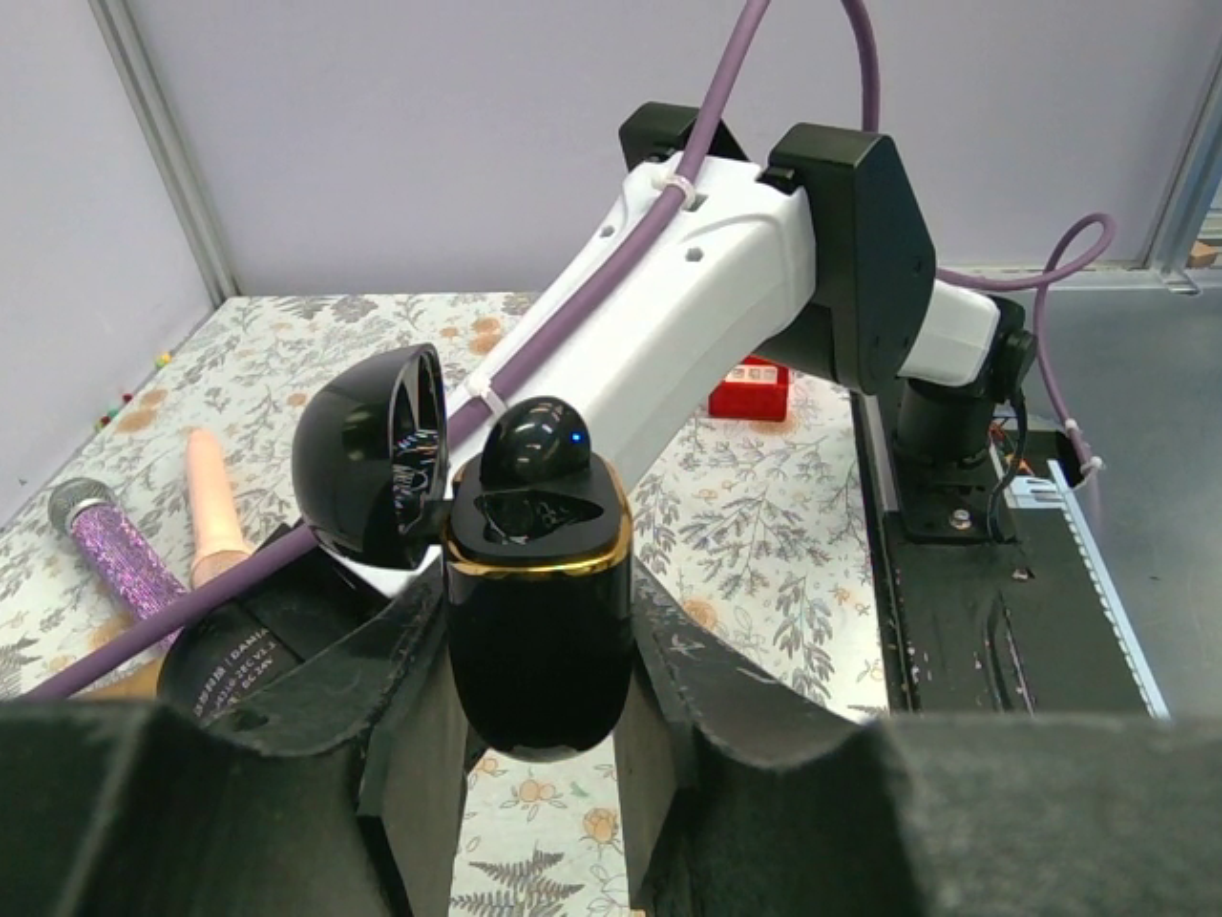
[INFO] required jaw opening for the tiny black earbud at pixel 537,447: 13 mm
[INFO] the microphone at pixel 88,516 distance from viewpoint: 631 mm
